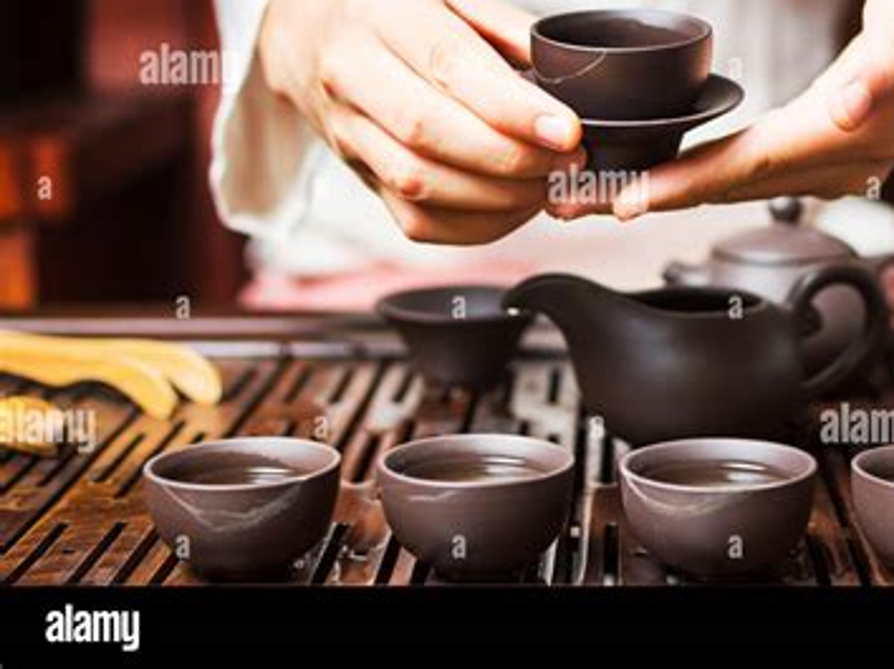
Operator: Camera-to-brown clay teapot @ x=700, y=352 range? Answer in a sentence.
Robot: From the lens, the brown clay teapot @ x=700, y=352 is about 1.02 m away.
